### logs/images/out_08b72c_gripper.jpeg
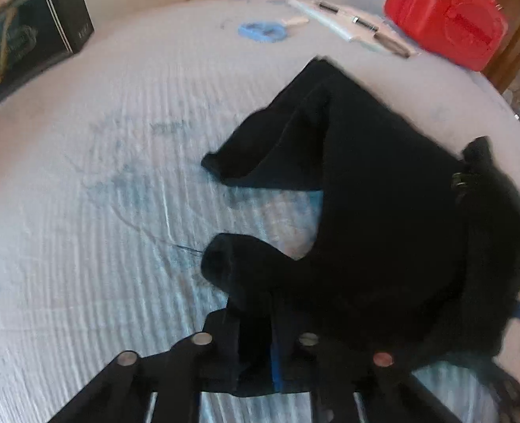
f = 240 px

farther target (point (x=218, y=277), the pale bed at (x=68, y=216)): The pale bed at (x=68, y=216).
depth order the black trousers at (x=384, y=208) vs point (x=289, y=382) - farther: The black trousers at (x=384, y=208).
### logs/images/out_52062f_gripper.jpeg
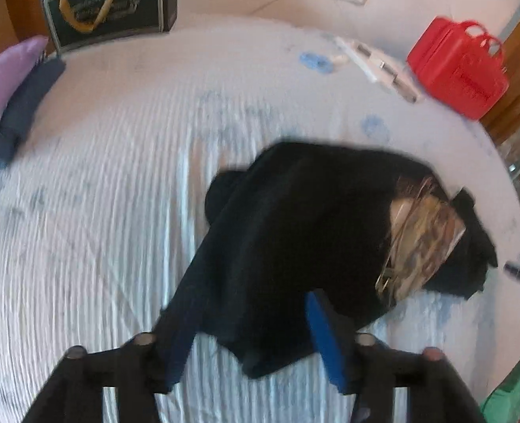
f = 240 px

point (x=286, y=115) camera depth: 318 mm.
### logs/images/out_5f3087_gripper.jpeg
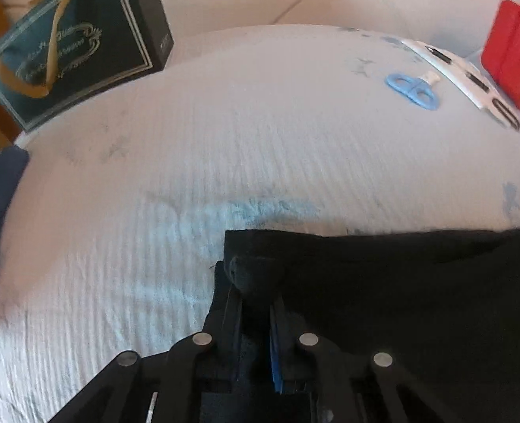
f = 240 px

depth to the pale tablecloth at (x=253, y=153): 175 mm.
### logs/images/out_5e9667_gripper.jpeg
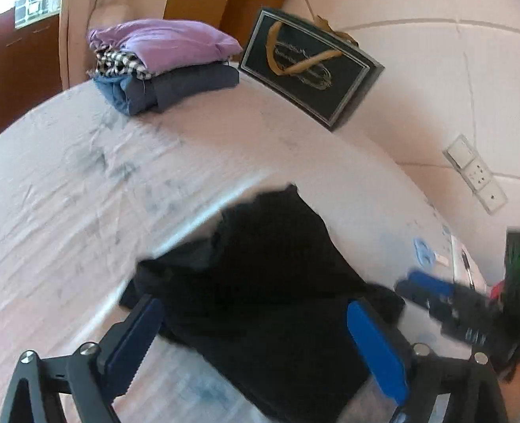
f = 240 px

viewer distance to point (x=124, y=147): 235 mm.
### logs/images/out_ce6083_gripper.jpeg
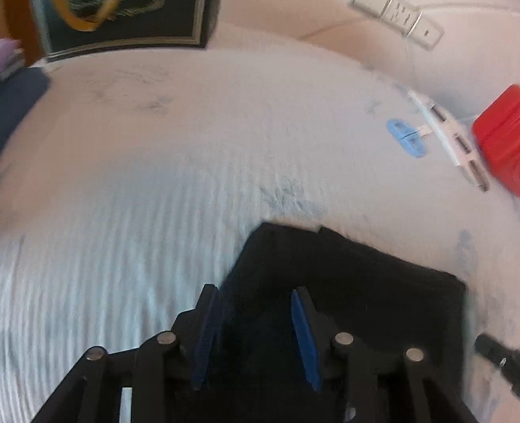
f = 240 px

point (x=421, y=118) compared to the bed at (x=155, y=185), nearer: The bed at (x=155, y=185).
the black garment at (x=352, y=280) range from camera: 154 mm.
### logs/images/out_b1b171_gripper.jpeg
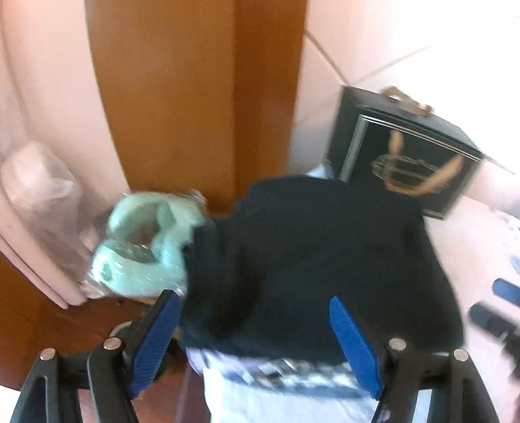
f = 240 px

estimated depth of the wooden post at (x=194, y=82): 390 mm.
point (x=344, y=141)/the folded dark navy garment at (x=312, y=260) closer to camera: The folded dark navy garment at (x=312, y=260).
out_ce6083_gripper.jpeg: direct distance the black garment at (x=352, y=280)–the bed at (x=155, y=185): 155 mm.
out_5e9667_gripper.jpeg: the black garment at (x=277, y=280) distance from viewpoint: 197 mm.
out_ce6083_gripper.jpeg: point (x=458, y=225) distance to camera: 249 mm.
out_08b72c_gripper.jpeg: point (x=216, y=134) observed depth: 183 mm.
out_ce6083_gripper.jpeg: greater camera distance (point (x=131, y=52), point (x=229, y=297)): Point (x=131, y=52).
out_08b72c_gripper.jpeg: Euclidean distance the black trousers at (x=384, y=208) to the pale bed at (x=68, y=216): 234 mm.
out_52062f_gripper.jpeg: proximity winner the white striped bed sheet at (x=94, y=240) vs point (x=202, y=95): The white striped bed sheet at (x=94, y=240).
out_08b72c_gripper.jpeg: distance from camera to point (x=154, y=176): 164 mm.
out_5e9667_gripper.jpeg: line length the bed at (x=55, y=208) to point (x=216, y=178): 170 mm.
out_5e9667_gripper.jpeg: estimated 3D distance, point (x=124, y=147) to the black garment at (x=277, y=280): 214 mm.
